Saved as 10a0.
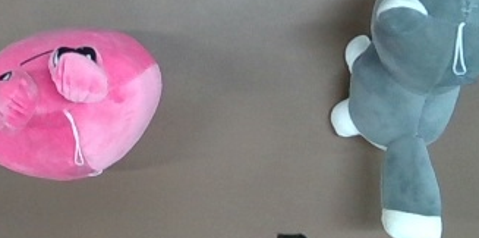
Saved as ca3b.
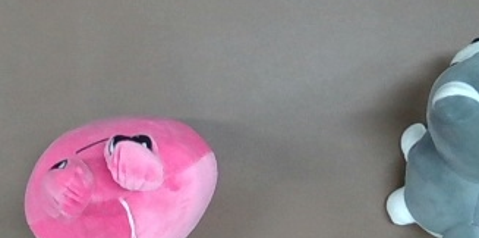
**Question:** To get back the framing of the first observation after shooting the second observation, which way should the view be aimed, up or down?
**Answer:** down

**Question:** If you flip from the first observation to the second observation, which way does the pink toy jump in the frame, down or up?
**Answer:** down

